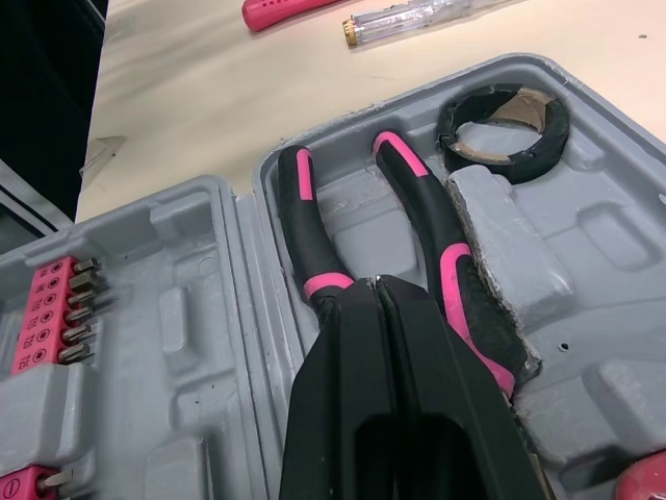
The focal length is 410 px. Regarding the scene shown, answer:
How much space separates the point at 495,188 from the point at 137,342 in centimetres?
13.4

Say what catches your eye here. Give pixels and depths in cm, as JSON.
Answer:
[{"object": "black tape roll", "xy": [556, 122], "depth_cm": 14.4}, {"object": "pliers", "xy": [421, 204], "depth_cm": 13.5}]

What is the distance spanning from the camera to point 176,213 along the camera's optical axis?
0.159 metres

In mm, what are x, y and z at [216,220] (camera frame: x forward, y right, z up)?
(147, -43, 11)

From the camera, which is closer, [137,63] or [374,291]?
[374,291]

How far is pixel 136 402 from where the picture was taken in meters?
0.129

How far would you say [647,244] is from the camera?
126mm

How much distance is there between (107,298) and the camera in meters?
0.158

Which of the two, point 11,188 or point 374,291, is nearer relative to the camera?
point 374,291

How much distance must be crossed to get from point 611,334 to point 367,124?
0.362ft

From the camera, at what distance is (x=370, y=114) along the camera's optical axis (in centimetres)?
16.3

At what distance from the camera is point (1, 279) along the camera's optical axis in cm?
16.1

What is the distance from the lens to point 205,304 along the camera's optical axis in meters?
0.147

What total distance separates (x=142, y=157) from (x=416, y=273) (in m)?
0.184

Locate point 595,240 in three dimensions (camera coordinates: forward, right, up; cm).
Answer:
(13.1, 8.4, 0.4)

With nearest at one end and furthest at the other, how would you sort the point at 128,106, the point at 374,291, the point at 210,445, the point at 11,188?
the point at 374,291, the point at 210,445, the point at 128,106, the point at 11,188

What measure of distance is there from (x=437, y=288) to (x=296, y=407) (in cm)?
6.8

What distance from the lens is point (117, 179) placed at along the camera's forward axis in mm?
228
